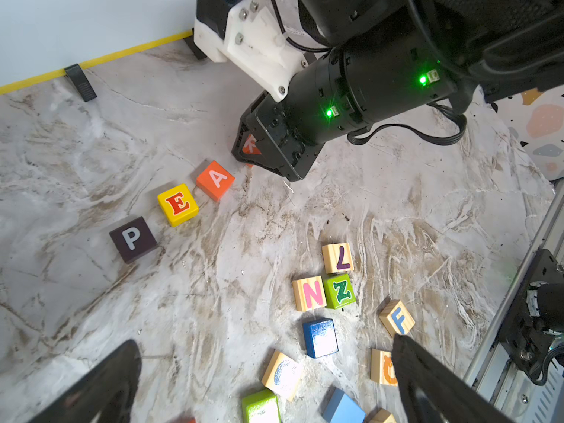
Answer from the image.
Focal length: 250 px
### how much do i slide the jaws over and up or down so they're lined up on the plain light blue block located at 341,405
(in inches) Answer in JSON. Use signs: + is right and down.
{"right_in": 2.7, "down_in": 7.0}

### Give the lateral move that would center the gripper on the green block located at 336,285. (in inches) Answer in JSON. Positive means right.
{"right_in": 2.9}

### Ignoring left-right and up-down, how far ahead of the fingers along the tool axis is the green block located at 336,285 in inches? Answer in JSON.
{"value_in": 5.6}

